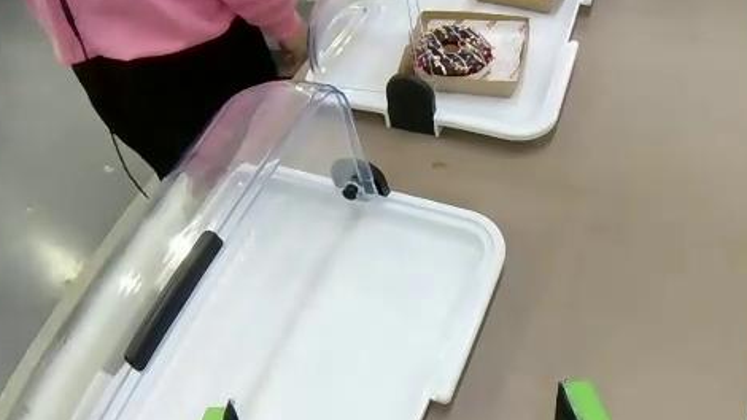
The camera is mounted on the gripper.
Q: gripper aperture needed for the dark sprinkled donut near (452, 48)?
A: The dark sprinkled donut near (452, 48) is approximately 3.7 inches in width.
